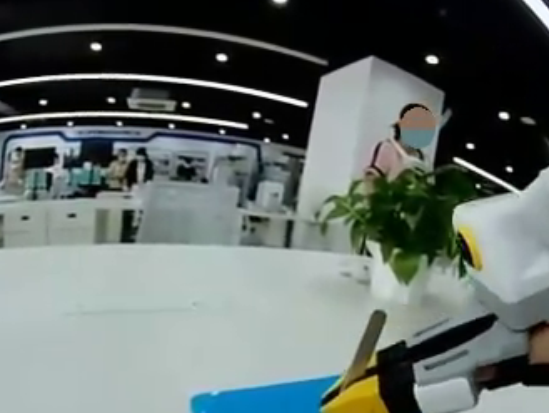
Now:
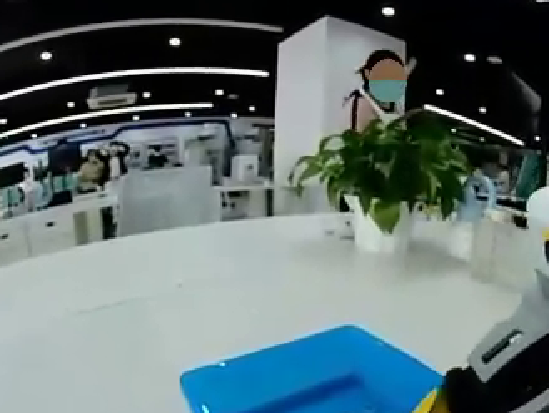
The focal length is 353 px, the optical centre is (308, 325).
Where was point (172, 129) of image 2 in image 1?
[205, 144]
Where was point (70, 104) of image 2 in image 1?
[111, 100]
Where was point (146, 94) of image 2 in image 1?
[185, 104]
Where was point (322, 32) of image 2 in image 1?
[366, 72]
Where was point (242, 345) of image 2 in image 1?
[251, 375]
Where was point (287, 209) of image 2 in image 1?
[306, 244]
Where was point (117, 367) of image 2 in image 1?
[125, 375]
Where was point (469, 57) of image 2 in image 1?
[504, 115]
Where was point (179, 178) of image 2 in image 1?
[205, 194]
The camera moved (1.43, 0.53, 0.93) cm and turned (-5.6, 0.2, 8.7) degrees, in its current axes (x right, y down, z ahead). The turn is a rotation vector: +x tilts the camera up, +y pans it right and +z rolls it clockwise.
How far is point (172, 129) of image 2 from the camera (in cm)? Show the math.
Match in image 1: (205, 144)
Lens distortion: too large to triangulate
Depth by eye ≈ 416.1 cm
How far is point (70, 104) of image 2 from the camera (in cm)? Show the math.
Match in image 1: (111, 100)
Lens distortion: too large to triangulate
Depth by eye ≈ 342.8 cm
